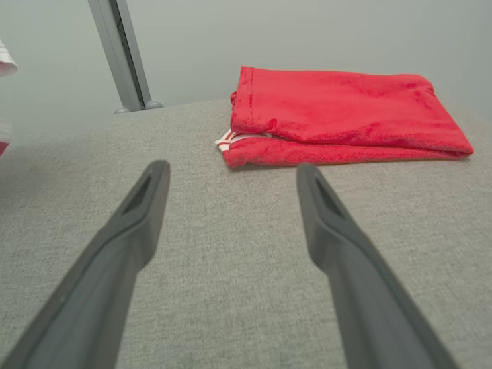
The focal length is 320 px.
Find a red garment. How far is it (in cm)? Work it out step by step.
Pixel: (313, 117)
Opposite edges: (231, 117), (445, 110)
Size in the image = √((445 - 231)² + (117 - 110)²) = 214 px
True size ≈ 19.6 cm
Distance = focal length × true size / size in the image = 320 × 19.6 / 214 = 29.3 cm
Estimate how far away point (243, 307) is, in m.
0.178
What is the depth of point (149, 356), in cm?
16.1
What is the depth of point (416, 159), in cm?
26.9
